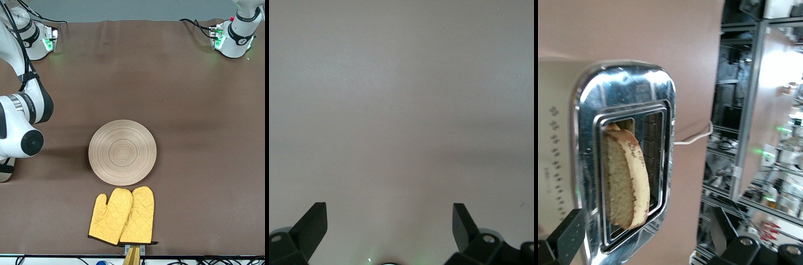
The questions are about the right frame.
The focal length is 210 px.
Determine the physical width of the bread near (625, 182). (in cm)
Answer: 4cm
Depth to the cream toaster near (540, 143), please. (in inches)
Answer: 9in
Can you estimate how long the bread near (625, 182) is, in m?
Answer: 0.10m
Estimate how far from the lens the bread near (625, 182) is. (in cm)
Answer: 21cm
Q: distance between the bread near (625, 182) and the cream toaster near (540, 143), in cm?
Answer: 10cm
